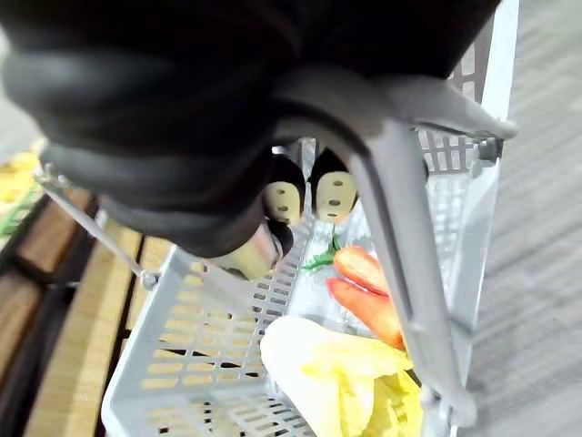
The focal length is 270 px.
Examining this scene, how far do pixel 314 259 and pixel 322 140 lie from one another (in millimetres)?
325

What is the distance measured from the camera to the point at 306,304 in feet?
1.165

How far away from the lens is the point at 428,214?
0.203ft

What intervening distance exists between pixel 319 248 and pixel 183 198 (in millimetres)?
335

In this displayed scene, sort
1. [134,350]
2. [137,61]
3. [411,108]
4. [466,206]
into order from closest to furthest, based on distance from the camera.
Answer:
[137,61]
[411,108]
[466,206]
[134,350]

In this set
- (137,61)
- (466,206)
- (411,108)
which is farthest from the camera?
(466,206)

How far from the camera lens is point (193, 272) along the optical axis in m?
0.266

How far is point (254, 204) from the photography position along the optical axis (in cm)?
7.7

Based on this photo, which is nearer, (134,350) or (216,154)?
(216,154)

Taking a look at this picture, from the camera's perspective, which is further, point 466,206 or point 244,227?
point 466,206

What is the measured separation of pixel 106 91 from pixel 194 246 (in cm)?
4.3

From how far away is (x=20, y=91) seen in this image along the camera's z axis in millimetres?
45

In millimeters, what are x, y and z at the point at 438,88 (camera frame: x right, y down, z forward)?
(38, -34, 67)

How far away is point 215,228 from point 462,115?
7.7 centimetres

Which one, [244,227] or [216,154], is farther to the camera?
[244,227]

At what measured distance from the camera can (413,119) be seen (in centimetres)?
6.7

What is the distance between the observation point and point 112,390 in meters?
0.222

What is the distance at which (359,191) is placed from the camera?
6.3cm

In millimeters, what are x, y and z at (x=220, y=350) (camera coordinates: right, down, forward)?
(-67, 130, 293)

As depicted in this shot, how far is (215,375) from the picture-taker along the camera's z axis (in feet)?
0.947

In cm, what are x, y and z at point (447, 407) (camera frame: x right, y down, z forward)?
(6.5, 7.1, 10.8)

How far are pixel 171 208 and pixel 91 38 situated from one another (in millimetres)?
35

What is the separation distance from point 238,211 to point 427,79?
0.056m
